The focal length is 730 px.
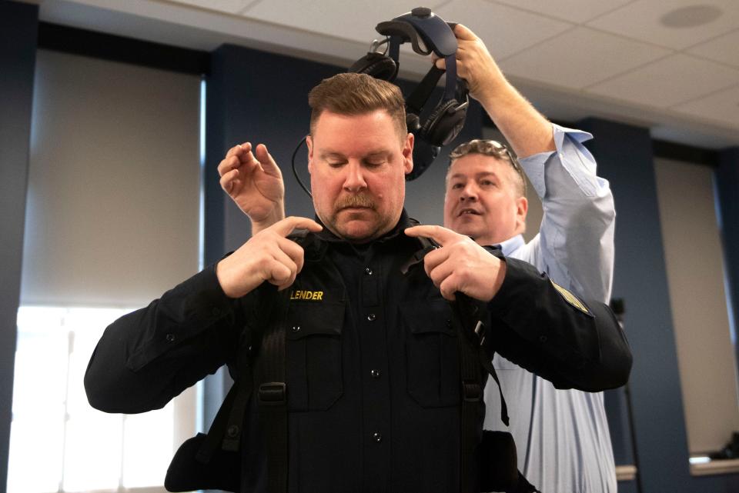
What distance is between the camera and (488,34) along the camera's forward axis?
370cm

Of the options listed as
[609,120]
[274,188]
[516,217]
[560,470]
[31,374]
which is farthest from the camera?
[609,120]

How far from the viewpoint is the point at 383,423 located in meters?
1.10

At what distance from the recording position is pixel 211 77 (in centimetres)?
396

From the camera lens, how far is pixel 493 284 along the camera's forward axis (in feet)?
3.70

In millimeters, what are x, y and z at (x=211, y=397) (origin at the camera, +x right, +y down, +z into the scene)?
(-784, 748, 3639)

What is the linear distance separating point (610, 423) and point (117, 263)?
3280mm

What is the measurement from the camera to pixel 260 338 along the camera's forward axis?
114cm

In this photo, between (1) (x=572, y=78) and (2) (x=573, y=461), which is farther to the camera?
(1) (x=572, y=78)

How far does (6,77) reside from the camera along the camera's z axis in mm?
3285

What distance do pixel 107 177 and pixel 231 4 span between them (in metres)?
1.05

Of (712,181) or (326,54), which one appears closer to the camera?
(326,54)

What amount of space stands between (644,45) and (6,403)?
3.51m

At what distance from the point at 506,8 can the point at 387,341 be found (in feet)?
8.72

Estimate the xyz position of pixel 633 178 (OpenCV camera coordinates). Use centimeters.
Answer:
(186, -48, 518)

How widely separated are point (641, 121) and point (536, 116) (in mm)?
3947

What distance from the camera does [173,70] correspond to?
3877mm

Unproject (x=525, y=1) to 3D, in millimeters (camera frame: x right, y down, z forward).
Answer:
(711, -1120, 3350)

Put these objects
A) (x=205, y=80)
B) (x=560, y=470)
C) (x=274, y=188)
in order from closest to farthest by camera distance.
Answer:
(x=274, y=188), (x=560, y=470), (x=205, y=80)

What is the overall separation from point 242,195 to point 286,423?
49 centimetres

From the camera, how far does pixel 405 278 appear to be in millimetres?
1235

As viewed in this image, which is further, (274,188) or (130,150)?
(130,150)

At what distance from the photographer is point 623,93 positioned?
15.1 ft
